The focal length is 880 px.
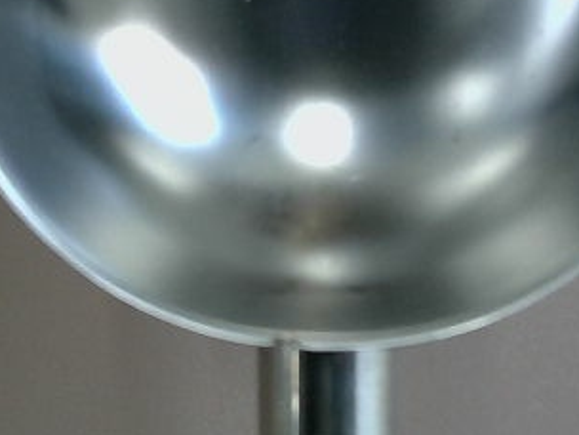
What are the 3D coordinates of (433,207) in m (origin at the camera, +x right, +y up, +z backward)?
(0.023, 0.002, -0.141)

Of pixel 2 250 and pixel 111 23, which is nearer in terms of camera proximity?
pixel 111 23

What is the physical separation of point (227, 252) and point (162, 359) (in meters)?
0.11

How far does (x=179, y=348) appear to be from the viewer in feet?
0.78

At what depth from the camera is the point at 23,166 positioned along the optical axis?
0.12 m

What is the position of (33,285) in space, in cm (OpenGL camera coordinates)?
(-6.9, -1.8, -23.2)

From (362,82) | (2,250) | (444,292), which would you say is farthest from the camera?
(2,250)

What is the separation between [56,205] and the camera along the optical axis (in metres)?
0.12

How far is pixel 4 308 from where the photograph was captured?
0.765ft

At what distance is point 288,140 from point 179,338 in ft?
0.35

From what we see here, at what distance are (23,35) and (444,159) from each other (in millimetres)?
68

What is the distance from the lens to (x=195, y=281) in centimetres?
12.6

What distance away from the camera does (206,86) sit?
0.14 meters

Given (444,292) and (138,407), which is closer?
(444,292)

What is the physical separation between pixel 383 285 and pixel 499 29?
0.05m

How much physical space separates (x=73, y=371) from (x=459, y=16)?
0.15 meters

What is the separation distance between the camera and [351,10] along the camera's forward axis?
0.483 ft

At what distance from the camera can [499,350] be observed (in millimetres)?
240

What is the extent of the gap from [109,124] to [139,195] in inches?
0.48

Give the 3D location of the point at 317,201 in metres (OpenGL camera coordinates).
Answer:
(0.004, 0.003, -0.142)

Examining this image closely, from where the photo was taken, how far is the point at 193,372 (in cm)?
23.8

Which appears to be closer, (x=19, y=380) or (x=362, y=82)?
(x=362, y=82)

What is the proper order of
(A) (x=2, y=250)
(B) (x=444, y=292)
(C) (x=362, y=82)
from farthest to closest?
(A) (x=2, y=250) → (C) (x=362, y=82) → (B) (x=444, y=292)
